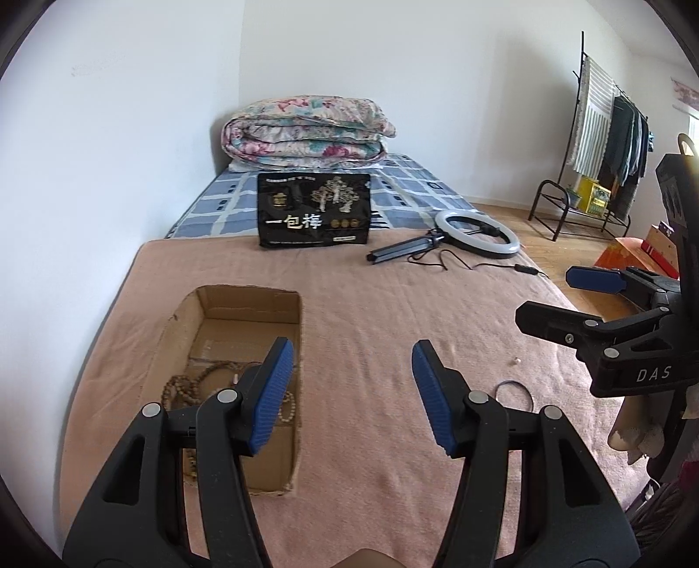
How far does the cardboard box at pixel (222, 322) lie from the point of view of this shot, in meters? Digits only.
0.366
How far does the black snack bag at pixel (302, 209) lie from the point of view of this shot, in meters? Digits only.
0.522
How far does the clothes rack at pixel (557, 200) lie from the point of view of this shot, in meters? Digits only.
1.570
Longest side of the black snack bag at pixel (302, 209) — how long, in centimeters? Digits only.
23.0
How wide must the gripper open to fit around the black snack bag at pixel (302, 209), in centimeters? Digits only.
14.9
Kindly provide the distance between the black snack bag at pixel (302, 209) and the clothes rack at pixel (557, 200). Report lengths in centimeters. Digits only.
204.3
